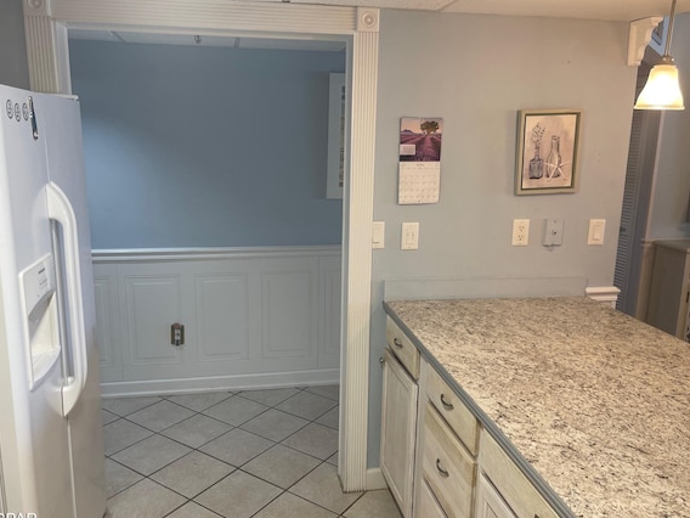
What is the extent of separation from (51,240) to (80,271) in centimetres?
34

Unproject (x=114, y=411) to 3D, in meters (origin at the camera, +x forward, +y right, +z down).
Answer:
(3.41, -1.42, 0.94)

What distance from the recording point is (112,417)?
10.9 feet

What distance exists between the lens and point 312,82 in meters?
3.61

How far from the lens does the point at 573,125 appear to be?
2.53 metres

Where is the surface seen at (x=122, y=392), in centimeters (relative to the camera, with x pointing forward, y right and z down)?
(360, -145, 86)

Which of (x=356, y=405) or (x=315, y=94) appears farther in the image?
(x=315, y=94)

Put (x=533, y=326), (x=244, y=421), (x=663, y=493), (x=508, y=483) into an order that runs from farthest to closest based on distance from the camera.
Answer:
(x=244, y=421) > (x=533, y=326) > (x=508, y=483) > (x=663, y=493)

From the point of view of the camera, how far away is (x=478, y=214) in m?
2.56

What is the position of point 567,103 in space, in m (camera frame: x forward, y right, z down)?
(2.53, 1.00, -0.69)

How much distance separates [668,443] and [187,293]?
2874 millimetres

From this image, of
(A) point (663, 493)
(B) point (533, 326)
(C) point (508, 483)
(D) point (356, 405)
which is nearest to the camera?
(A) point (663, 493)

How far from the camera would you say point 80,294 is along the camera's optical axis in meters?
1.80

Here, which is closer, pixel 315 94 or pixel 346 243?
pixel 346 243

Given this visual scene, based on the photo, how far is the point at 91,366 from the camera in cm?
214

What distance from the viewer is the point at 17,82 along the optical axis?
83.8 inches

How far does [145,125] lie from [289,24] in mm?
1558

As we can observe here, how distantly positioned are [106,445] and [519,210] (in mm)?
2478

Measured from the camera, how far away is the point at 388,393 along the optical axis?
252 cm

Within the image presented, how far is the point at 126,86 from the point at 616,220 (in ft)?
9.36

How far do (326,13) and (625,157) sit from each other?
1518mm

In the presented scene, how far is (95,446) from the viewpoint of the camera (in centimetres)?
223

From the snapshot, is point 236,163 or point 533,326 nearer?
point 533,326
